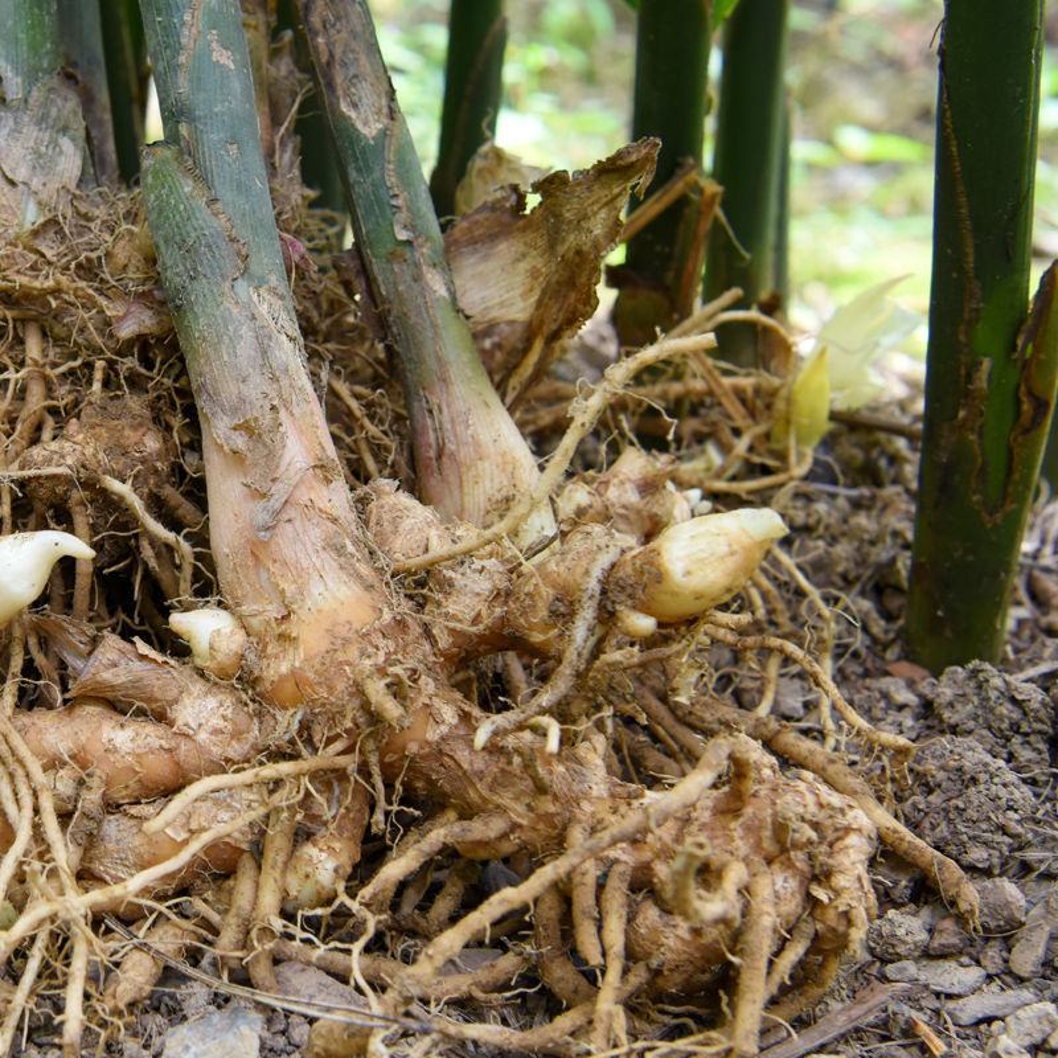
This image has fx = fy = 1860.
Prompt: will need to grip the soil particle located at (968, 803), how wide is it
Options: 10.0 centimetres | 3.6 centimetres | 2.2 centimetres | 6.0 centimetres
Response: 3.6 centimetres

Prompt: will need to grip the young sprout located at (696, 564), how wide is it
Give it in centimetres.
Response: 2.2 centimetres

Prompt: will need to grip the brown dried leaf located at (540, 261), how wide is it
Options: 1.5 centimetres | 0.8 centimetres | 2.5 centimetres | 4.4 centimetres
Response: 4.4 centimetres

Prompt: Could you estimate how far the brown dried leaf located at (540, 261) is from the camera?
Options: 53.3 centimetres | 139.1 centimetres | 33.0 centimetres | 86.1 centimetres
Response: 53.3 centimetres

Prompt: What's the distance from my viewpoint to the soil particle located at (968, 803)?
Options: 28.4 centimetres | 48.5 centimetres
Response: 48.5 centimetres

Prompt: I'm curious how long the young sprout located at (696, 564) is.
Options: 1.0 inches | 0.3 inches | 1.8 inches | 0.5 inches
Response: 1.8 inches

